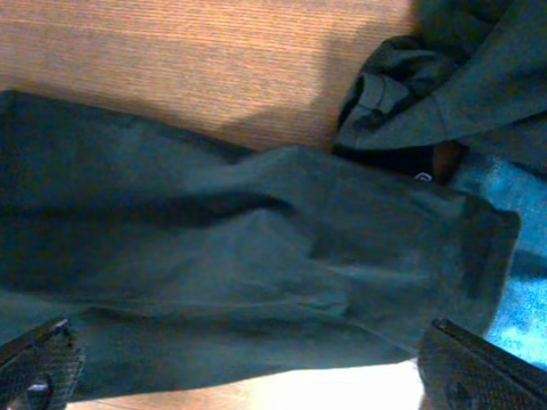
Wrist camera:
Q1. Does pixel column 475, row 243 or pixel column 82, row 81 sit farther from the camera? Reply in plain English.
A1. Pixel column 82, row 81 is the more distant one.

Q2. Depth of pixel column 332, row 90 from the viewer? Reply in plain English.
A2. I'd say 30.5 centimetres.

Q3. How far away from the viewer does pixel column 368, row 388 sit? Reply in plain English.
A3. Approximately 33.8 centimetres.

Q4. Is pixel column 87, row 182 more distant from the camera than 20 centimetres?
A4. Yes.

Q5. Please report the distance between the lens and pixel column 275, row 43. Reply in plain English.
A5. 30.1 centimetres or so.

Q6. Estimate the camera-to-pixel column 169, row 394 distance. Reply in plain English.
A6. 34.2 centimetres, roughly.

